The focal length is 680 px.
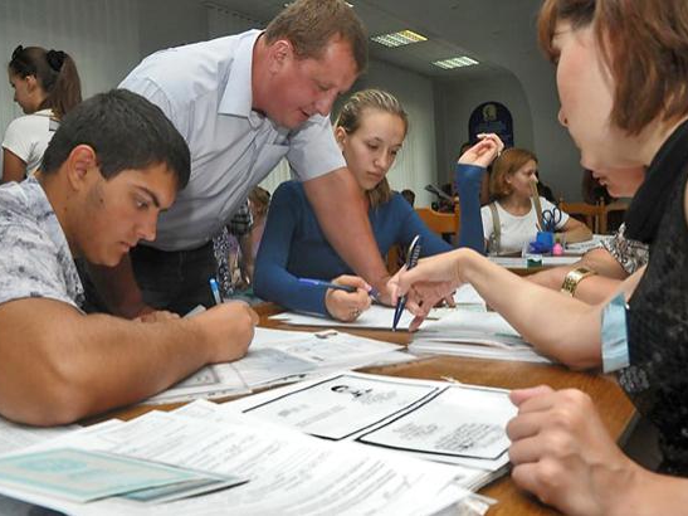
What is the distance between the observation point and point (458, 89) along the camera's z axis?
1006cm

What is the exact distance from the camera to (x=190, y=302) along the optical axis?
188cm

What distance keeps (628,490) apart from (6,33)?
4837 millimetres

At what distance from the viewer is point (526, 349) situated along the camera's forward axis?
1114 mm

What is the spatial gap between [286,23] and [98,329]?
3.48 feet

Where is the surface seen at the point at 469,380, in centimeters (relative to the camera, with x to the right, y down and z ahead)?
(17, 17, 94)

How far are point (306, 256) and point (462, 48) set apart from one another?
641 centimetres

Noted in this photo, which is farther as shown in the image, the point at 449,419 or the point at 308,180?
the point at 308,180

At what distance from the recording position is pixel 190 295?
1860 millimetres

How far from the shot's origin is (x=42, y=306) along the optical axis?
778 mm

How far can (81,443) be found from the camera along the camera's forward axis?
2.13ft

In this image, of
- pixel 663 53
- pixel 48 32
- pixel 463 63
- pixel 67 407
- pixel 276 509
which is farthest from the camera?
pixel 463 63

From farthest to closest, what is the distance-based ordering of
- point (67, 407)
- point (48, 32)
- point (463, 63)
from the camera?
point (463, 63) → point (48, 32) → point (67, 407)

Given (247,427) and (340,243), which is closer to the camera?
(247,427)

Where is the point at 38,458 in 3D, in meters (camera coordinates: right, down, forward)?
(-0.26, 0.17, 0.57)

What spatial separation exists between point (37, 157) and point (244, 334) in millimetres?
2054

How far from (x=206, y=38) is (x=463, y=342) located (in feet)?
17.6

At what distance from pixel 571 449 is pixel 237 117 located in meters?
1.30

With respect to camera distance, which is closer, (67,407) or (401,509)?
(401,509)

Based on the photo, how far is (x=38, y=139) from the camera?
8.85ft

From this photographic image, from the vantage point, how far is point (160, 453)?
621mm

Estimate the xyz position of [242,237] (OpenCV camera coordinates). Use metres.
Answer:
(-0.48, -0.10, 3.24)

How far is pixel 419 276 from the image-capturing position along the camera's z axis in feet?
4.18
